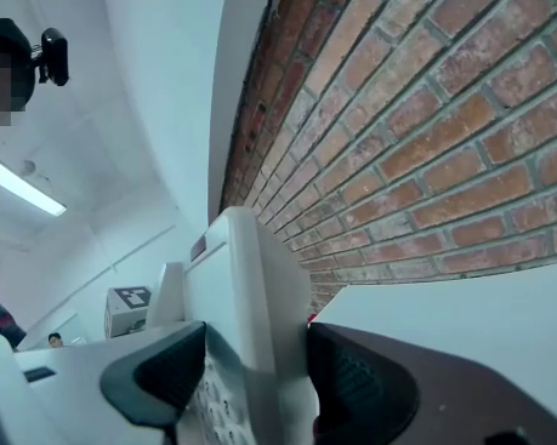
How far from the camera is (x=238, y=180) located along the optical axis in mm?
882

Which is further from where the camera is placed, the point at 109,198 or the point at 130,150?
the point at 109,198

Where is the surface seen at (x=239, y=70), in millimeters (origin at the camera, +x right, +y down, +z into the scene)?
(-87, -381, 385)

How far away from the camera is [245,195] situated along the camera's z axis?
2.992 ft

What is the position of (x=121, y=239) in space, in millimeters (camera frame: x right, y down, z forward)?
(-2440, 236, 2286)

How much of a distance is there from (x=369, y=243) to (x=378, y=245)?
0.024m

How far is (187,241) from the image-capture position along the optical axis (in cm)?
268.7

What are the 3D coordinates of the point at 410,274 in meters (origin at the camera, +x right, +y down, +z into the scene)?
(0.332, 0.124, 0.403)

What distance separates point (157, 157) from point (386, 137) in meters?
2.203

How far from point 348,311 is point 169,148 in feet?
4.367

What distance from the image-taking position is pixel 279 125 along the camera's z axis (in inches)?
19.46

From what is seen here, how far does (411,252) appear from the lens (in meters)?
0.378

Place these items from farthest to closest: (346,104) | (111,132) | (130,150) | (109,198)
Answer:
(109,198), (130,150), (111,132), (346,104)

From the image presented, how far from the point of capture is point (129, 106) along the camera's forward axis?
4.823 feet

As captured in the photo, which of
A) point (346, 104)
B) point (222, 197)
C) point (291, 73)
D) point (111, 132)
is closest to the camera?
point (346, 104)

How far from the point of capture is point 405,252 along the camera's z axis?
1.281ft

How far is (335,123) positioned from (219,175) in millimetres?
605

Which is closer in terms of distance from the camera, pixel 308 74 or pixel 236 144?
pixel 308 74

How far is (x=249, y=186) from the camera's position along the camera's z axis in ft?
2.706

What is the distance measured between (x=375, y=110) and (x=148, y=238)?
122.66 inches

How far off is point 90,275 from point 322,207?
341.8cm

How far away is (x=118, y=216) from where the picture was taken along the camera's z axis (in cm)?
235.6

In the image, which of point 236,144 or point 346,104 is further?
point 236,144
